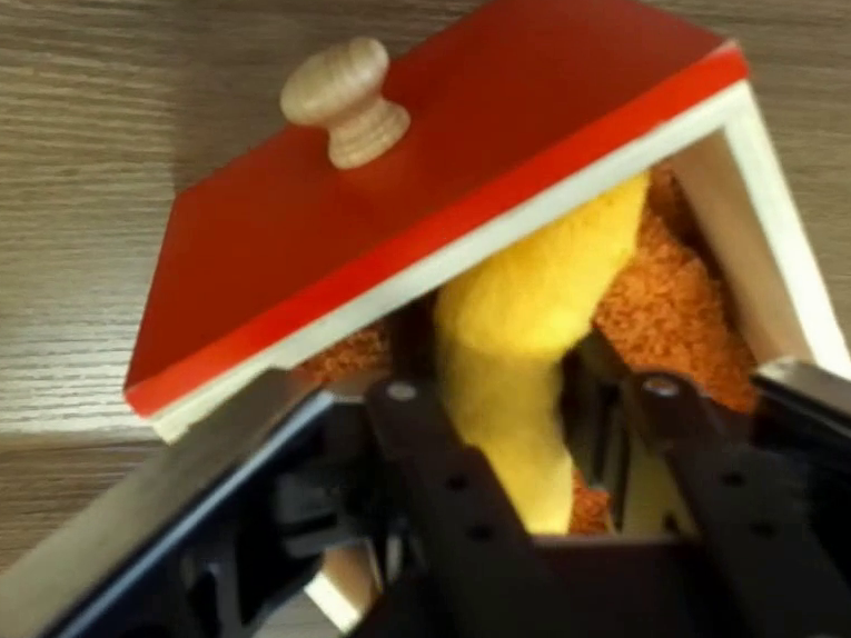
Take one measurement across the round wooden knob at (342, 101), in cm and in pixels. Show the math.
Physical size ≈ 2.3 cm
Endpoints: (321, 52), (369, 161)
Size in the image = √((369 - 321)² + (161 - 52)²) = 119 px
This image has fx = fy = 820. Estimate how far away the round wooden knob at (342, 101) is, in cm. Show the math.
Distance = focal length × physical size / size in the image = 820 × 2.3 / 119 = 15.8 cm
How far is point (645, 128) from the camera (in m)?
0.120
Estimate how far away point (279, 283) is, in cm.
13.8
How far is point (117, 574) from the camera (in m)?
0.087
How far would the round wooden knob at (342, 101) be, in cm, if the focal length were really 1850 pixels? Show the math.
Distance = focal length × physical size / size in the image = 1850 × 2.3 / 119 = 35.8 cm
